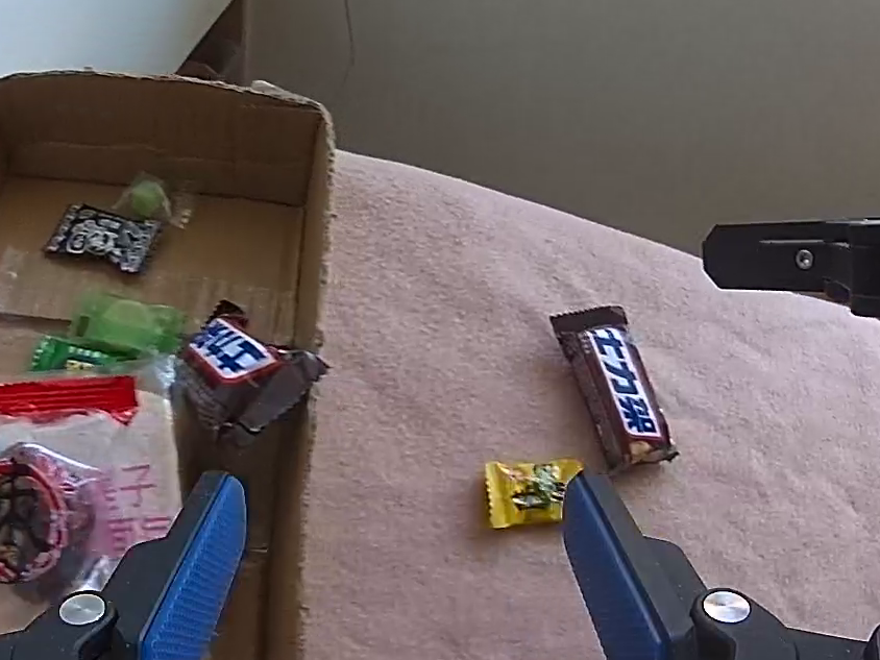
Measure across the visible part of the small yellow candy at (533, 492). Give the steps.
True size ~ 2.4 cm
Edge pixels: (532, 462), (535, 525)
Size in the image = sqrt((535 - 532)**2 + (525 - 462)**2) = 63 px
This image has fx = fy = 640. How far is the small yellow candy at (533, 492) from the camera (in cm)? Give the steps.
Depth = focal length * true size / size in the image = 640 * 2.4 / 63 = 24.4 cm
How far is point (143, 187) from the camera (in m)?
0.26
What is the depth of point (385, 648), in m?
0.20
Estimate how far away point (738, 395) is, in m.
0.29
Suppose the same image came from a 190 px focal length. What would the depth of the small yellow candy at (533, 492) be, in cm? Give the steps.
Depth = focal length * true size / size in the image = 190 * 2.4 / 63 = 7.2 cm
